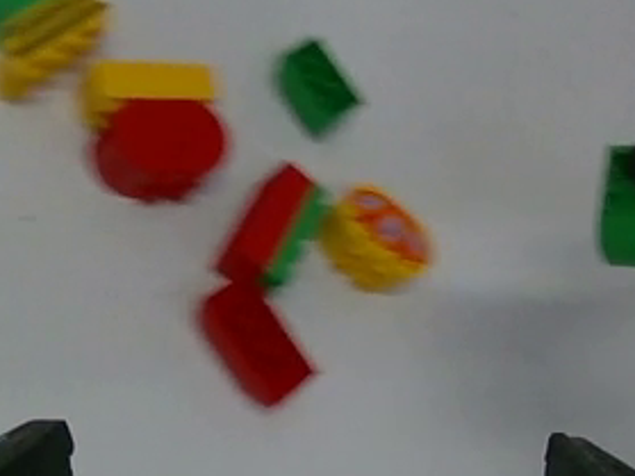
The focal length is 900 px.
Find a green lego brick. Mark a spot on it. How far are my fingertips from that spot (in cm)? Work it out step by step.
Where the fingertips would meet: at (300, 450), depth ≈ 14.9 cm
Green lego brick: at (315, 89), depth ≈ 50.0 cm
Forward = object depth − fingertip depth = 50.0 − 14.9 = 35.1 cm
Right of the fingertips ≈ -0.6 cm
Down from the fingertips ≈ -16.2 cm
Straight-line distance = √(forward² + right² + down²) = √(35.1² + (-0.6)² + (-16.2)²) = 38.7 cm
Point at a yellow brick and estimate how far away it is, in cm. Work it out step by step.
Location: (112, 80)
Edges: (83, 94), (217, 94)
Size in the image = 217 − 83 = 134 px
Real size ≈ 6.5 cm
Distance = focal length × real size ÷ size in the image = 900 × 6.5 ÷ 134 = 43.7 cm
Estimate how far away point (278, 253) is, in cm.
44.4
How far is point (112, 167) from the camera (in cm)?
41.9
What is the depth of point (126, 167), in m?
0.41
